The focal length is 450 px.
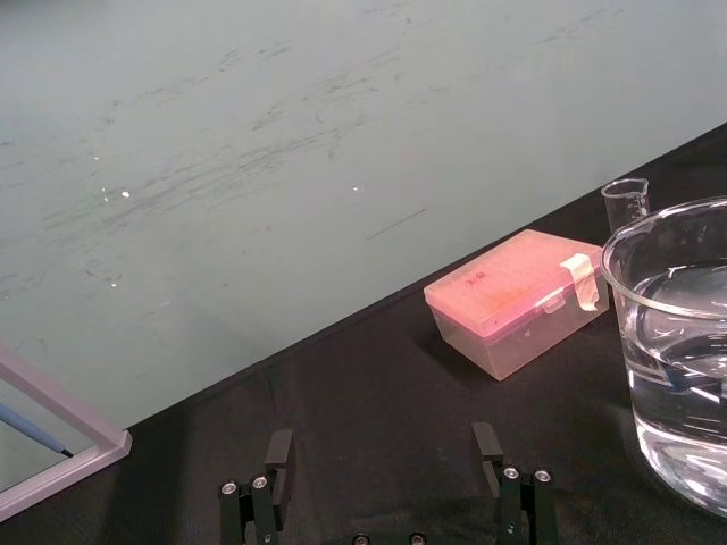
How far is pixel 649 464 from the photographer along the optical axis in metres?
0.220

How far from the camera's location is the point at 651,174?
0.491 meters

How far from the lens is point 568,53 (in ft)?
2.357

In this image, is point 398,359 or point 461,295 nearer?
point 461,295

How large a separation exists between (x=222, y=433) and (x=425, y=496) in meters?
0.197

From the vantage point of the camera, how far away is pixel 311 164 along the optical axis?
0.641m

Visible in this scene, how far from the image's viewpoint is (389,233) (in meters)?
0.724

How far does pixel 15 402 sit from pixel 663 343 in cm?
73.9

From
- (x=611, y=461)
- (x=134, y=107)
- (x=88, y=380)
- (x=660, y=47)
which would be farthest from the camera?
(x=660, y=47)

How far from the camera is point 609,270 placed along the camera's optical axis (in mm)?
203

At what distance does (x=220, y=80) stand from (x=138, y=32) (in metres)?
0.100

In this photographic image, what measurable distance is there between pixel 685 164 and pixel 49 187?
2.385 feet

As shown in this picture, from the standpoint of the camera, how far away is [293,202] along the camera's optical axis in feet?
2.142

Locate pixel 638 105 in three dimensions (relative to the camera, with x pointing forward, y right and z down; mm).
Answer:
(799, 486, -301)

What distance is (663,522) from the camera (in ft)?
0.647

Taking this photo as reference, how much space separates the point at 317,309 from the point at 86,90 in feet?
1.385

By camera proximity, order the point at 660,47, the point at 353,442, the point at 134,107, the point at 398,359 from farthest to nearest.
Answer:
the point at 660,47 > the point at 134,107 > the point at 398,359 > the point at 353,442

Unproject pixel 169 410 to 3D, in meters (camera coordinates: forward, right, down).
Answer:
(0.430, -0.189, 0.132)

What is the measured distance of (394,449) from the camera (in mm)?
286

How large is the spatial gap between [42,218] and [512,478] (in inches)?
23.89

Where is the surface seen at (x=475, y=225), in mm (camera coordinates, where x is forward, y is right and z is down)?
(776, 186, -82)

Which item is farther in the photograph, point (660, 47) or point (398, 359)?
point (660, 47)

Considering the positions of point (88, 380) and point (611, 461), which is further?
point (88, 380)
